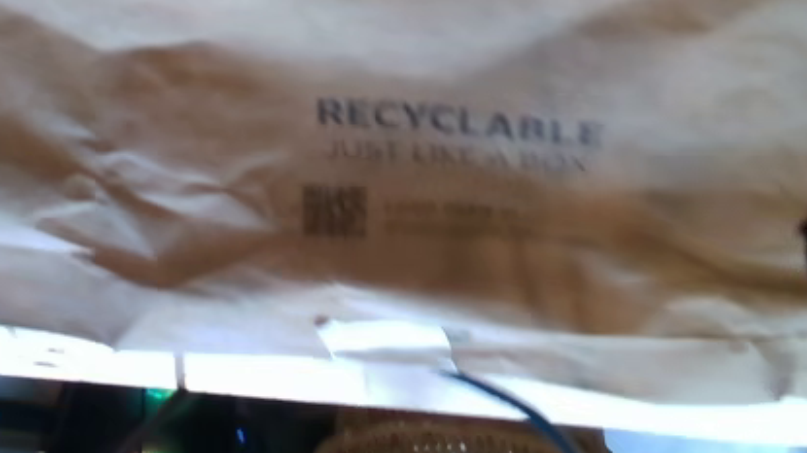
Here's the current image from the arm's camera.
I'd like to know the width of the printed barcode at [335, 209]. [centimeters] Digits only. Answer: 2.2
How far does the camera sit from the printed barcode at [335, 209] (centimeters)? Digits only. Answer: 41.6
